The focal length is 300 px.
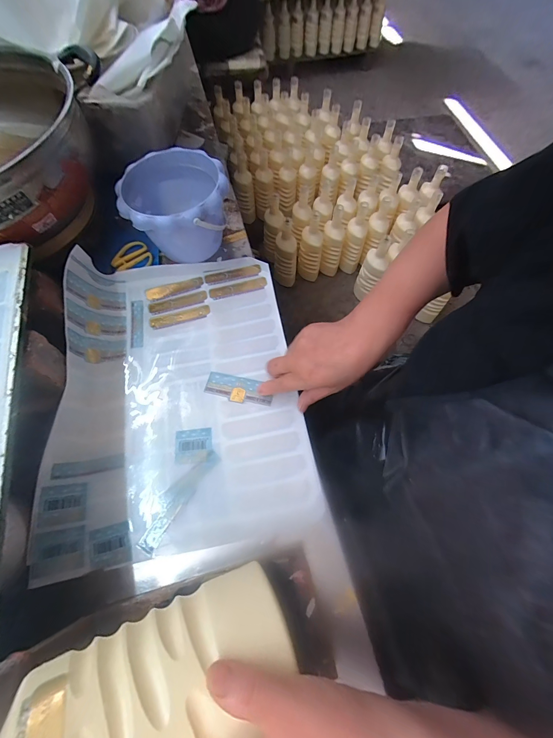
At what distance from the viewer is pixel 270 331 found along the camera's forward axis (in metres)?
0.456

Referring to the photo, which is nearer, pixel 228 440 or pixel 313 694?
pixel 313 694

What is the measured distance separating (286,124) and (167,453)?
1589 mm

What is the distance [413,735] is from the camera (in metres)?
0.195

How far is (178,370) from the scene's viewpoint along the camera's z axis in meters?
0.433

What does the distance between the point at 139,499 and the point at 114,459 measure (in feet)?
0.203

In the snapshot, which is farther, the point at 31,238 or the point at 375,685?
the point at 31,238

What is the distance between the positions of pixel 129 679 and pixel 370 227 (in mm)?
1205

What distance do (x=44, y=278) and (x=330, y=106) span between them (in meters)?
1.564

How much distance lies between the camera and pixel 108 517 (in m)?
0.364

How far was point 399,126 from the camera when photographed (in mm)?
1788

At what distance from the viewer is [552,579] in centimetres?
17.6

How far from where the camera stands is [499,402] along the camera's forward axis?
0.640 ft

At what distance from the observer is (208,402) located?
411 millimetres

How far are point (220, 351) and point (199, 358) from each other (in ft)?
0.107

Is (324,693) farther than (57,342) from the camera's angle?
No

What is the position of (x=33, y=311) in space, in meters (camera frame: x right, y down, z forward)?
(-0.281, -0.067, 0.347)

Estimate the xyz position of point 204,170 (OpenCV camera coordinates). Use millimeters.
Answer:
(-112, -309, 465)

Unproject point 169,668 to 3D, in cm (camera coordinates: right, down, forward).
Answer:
(-7.2, 20.0, 20.0)

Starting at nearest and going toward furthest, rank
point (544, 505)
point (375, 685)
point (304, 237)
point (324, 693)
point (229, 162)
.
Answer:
point (544, 505) < point (324, 693) < point (375, 685) < point (304, 237) < point (229, 162)

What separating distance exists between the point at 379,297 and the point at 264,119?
57.02 inches

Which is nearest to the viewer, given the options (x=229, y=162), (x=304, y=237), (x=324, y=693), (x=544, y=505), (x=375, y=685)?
(x=544, y=505)

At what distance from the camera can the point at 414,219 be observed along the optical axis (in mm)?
1060
